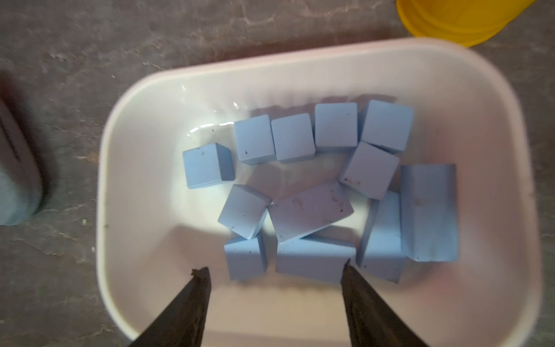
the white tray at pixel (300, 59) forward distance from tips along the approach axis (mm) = 67
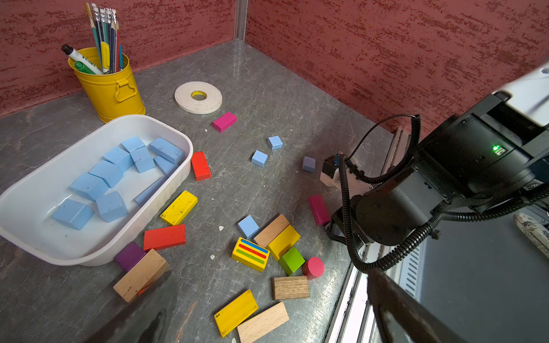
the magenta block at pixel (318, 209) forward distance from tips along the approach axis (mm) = 268
